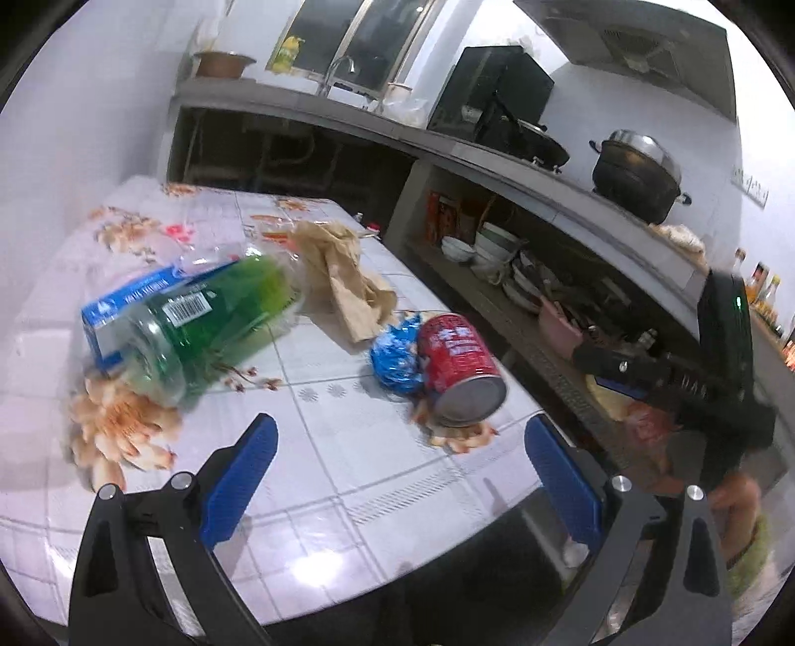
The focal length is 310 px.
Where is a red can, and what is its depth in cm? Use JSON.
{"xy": [465, 384], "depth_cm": 22.6}
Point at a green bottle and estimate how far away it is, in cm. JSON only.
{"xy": [180, 330], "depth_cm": 14.6}
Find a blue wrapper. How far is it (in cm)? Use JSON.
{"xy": [393, 353], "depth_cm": 25.6}
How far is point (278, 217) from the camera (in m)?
0.520
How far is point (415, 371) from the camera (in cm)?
26.3
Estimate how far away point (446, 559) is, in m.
0.152
